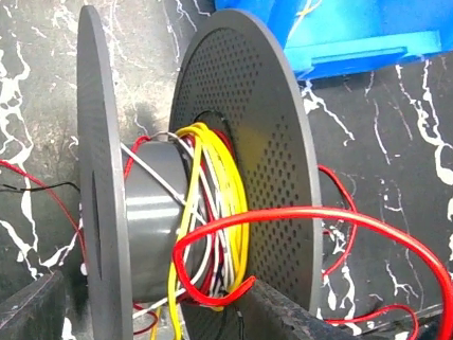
Question: Is the grey perforated plastic spool at (237, 78) found to the left or right of the blue bin at (390, 17) in this wrist-cam image?
Answer: left

Question: Is the blue bin at (390, 17) at a larger or smaller distance from the camera than the grey perforated plastic spool at (237, 78)? Say farther or closer.
Answer: farther

Question: Toward the grey perforated plastic spool at (237, 78), does the blue bin at (390, 17) need to move up or down in the image?
Answer: down

